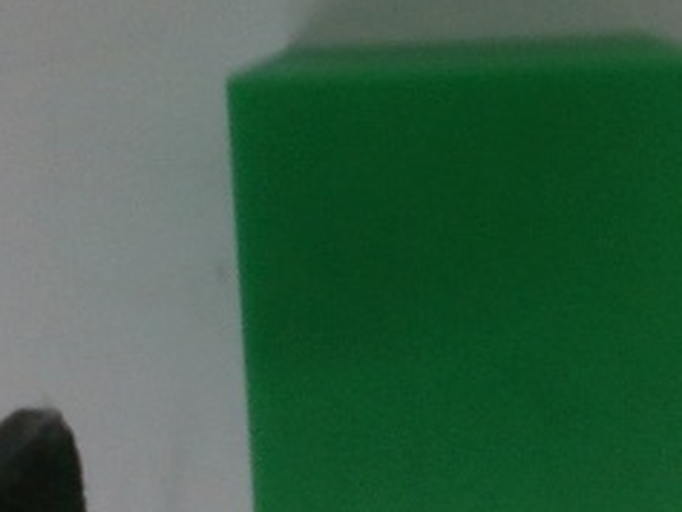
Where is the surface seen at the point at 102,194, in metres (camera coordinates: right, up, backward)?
(-0.033, 0.009, -0.182)

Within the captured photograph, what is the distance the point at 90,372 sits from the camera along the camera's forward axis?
7.40 inches

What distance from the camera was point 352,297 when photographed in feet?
0.455

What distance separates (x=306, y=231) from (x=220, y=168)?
4.4 centimetres

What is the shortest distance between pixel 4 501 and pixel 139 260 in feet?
0.276

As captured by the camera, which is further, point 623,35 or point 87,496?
point 87,496

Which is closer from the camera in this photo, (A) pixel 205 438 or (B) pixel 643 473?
(B) pixel 643 473

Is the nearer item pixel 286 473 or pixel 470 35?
pixel 286 473

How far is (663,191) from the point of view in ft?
0.439

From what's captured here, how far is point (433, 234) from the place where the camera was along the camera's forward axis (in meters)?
0.136

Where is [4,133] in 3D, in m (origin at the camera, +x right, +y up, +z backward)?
(-0.046, 0.017, -0.181)

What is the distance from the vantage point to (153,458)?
0.625 ft

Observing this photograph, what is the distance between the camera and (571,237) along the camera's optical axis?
13.4 cm

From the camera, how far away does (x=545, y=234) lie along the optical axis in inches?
5.30

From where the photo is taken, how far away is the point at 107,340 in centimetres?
18.7

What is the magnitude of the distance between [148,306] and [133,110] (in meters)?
0.028

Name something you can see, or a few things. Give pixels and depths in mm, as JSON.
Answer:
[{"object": "green cube", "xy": [476, 303], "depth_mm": 137}]

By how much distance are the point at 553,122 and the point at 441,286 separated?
0.069ft
